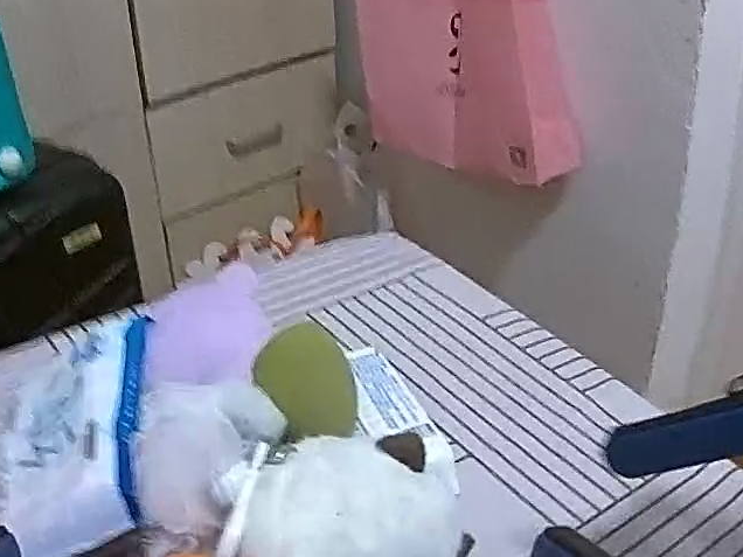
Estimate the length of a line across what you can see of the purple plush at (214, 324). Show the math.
True span: about 5.5 cm
Opposite edges: (148, 332), (267, 318)
Span in pixels = sqrt((267 - 148)^2 + (332 - 318)^2) = 120 px
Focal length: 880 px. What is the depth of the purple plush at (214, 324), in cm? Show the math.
Depth = focal length * true span / span in pixels = 880 * 5.5 / 120 = 40.3 cm
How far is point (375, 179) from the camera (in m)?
1.302
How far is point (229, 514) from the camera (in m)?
0.279
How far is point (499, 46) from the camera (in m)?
0.909
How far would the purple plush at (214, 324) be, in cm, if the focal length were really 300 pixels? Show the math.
Depth = focal length * true span / span in pixels = 300 * 5.5 / 120 = 13.8 cm
